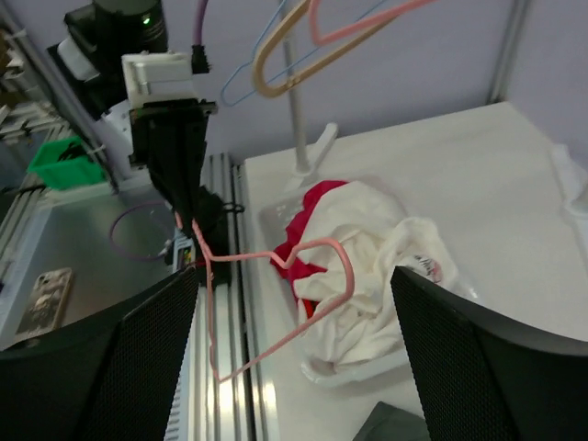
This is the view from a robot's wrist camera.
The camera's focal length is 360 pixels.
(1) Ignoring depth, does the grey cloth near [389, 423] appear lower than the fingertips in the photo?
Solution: yes
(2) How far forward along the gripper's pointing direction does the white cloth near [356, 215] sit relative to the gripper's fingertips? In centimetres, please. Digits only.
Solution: 26.8
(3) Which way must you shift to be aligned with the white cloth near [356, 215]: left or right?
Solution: right
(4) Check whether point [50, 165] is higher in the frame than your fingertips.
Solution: yes
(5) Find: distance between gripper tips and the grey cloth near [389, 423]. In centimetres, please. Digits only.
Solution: 43.1
